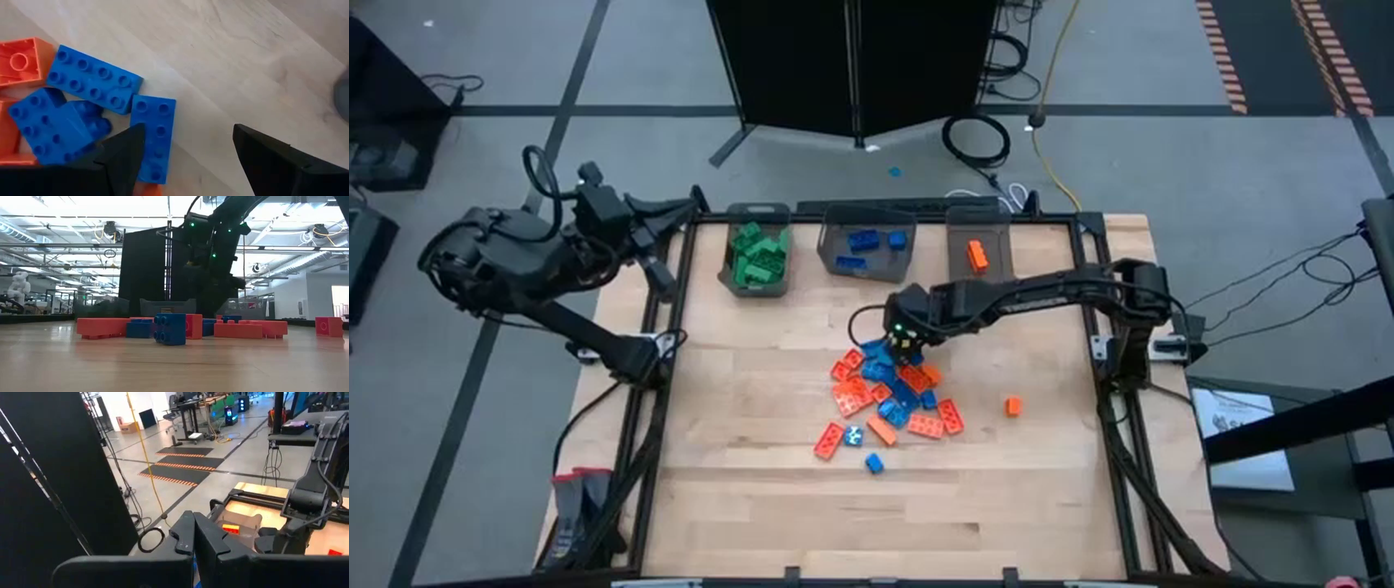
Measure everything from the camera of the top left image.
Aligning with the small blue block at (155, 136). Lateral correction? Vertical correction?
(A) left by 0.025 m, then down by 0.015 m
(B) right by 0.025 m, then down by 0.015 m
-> (A)
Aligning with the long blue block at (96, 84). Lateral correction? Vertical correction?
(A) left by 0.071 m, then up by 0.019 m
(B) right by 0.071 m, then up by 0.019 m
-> (A)
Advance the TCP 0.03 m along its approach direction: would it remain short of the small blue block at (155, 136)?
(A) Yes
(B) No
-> (B)
